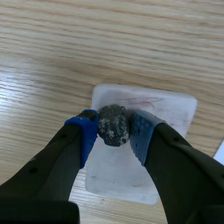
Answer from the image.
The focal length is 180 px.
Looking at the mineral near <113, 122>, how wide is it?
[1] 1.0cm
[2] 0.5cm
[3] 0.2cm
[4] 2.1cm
4
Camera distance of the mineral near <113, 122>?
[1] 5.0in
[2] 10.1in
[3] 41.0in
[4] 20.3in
1
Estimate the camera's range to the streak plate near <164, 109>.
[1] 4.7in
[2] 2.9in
1
